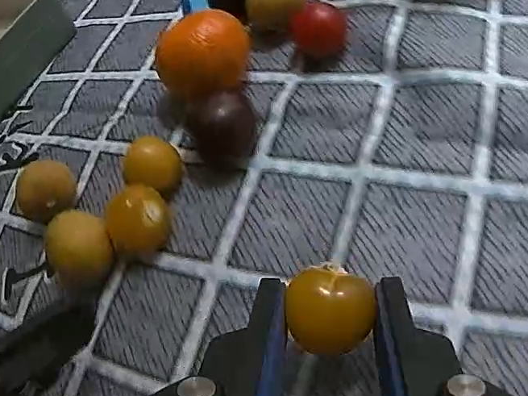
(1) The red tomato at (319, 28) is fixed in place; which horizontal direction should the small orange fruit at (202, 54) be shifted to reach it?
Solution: Right
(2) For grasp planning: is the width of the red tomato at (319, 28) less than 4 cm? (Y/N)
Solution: Y
